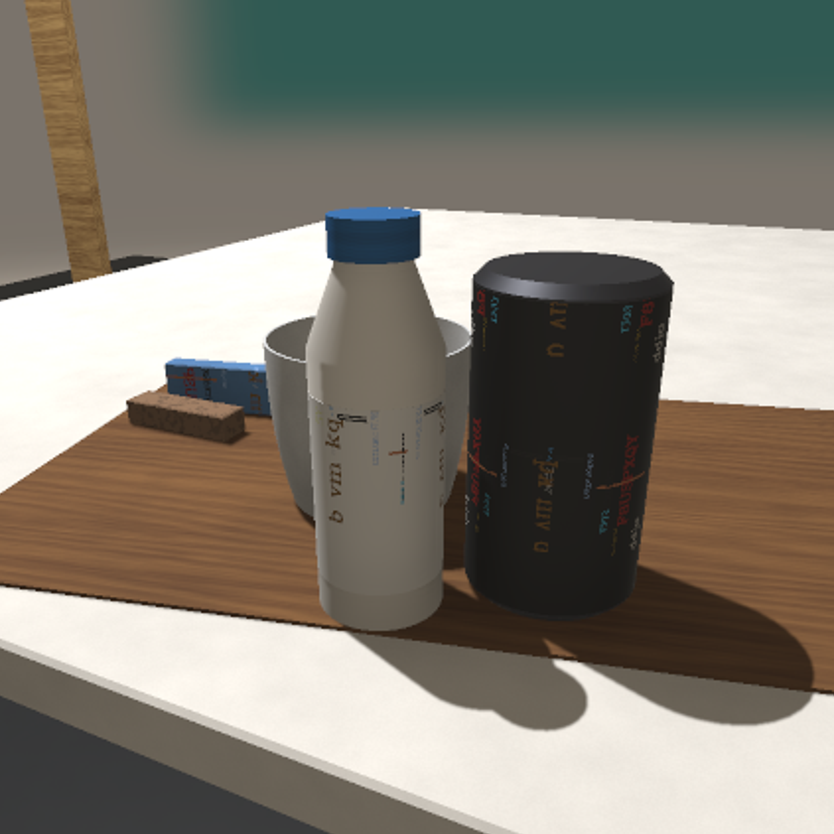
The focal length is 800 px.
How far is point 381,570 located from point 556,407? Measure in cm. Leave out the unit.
8.2
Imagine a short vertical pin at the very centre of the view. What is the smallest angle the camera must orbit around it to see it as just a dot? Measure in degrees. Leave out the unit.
69
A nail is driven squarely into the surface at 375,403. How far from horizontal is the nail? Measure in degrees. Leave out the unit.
1
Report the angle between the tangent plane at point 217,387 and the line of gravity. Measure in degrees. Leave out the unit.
0
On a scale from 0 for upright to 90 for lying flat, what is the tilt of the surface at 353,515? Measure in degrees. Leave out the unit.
0
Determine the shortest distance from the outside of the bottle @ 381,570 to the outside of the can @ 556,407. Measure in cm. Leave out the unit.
1.0
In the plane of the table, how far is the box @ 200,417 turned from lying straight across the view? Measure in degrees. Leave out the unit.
24
